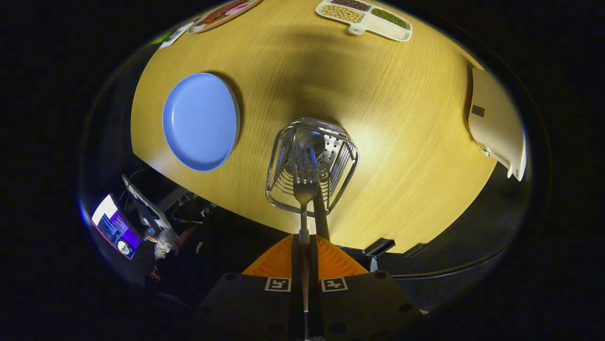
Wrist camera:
Need to know the nearer one: the surface at column 405, row 210 or the surface at column 204, row 109. Return JSON.
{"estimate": "surface at column 204, row 109"}
What's the camera depth reading for the tabletop at column 401, row 141 in centimeters? Return JSON.
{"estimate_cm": 19.8}
What's the camera depth reading for the blue plate at column 200, row 121 in centimeters? Return JSON.
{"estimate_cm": 22.1}
the depth at the surface at column 331, row 273 in centimeters? Return JSON.
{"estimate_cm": 7.7}
Roughly how far is the blue plate at column 200, row 121 from the tabletop at column 401, row 141 in the actual scene in centimeters? Return JSON.
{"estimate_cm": 34.7}
Which is the closer of the two, the surface at column 427, row 235 or the surface at column 381, row 91? Return JSON.
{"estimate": "surface at column 381, row 91"}
